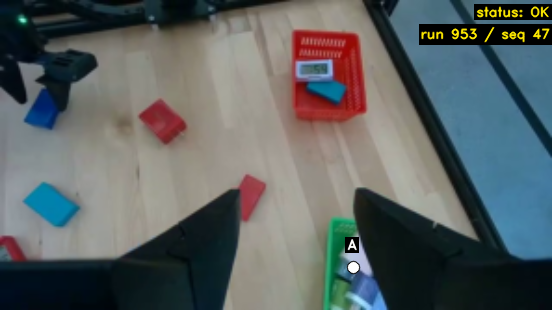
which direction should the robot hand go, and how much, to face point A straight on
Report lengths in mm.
90 millimetres right, 208 millimetres down

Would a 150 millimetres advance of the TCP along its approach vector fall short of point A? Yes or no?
Yes

